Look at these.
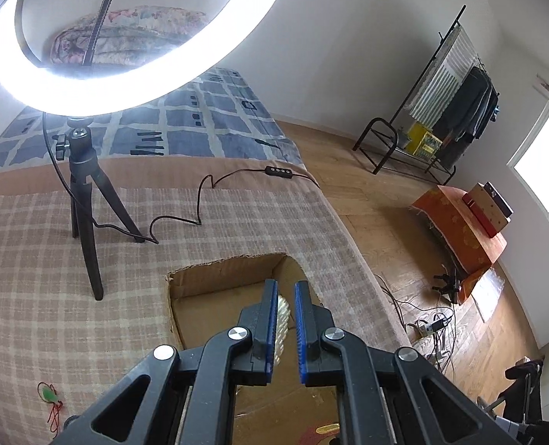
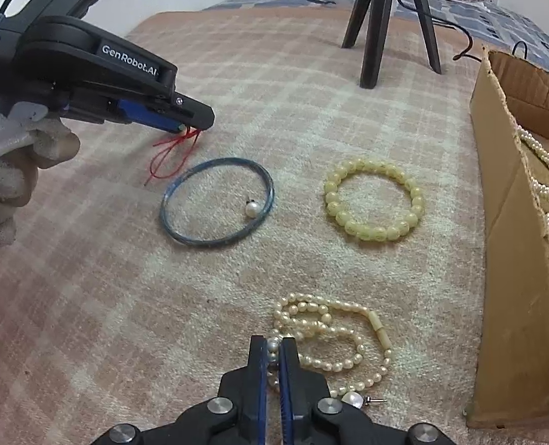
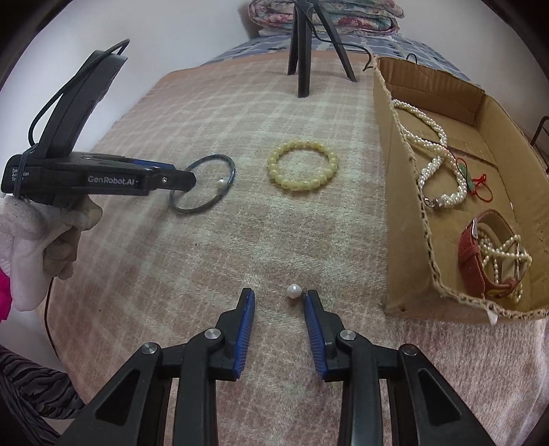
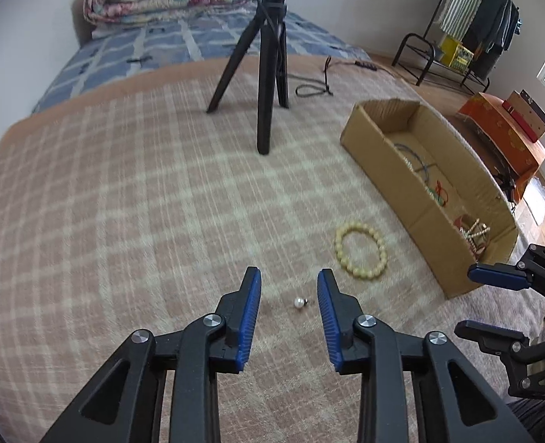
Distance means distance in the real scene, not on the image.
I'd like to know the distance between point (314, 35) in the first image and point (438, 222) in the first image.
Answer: About 150.7 cm
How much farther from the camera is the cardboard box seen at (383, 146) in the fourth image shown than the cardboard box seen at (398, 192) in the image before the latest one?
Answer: 12.8 cm
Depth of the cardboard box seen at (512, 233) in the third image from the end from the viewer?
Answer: About 10.7 cm
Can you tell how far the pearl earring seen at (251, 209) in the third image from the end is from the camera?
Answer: About 17.2 cm
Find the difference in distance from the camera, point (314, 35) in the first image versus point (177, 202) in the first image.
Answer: About 82.0 cm
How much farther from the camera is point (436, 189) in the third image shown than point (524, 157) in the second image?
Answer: 2.9 cm
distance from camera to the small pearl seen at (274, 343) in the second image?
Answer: About 11.6 cm
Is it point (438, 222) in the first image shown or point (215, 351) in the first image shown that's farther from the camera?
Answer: Point (438, 222) in the first image shown
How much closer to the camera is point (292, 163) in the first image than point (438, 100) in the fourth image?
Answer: 68.5 cm
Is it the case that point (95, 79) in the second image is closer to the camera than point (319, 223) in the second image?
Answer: Yes
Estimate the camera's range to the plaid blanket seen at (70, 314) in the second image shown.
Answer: About 14.9 cm
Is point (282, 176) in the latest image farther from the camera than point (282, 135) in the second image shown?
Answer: Yes
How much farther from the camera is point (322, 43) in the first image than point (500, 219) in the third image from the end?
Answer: 114.2 cm
